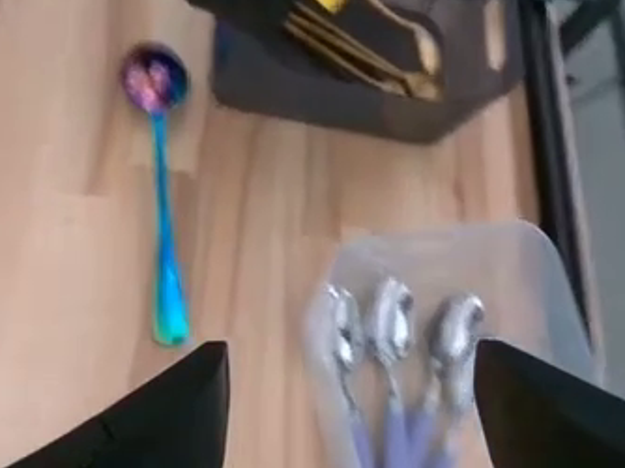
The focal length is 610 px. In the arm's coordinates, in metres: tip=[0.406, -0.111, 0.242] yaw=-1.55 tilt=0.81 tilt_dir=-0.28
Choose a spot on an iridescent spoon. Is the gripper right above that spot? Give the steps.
Iridescent spoon: pixel (152, 68)
Spot straight below the gripper: (191, 462)
Gap right in the picture ≈ -0.046 m
Gap up in the picture ≈ 0.243 m
Picture right, in the arm's axes = (cos(yaw), sin(yaw)) = (cos(-1.55), sin(-1.55)) = (0.021, -1.000)
Picture up, in the arm's axes = (-sin(yaw), cos(yaw)) = (1.000, 0.021)
Move = gap right * picture right + gap up * picture up = -0.046 * (0.021, -1.000) + 0.243 * (1.000, 0.021) = (0.242, 0.051) m
Target = tip + move = (0.406, -0.111) + (0.242, 0.051) = (0.648, -0.060) m
Length of the move = sqrt(0.242^2 + 0.051^2) = 0.247 m
Lined up (within 0.02 m)? 0.247 >= 0.02, so no
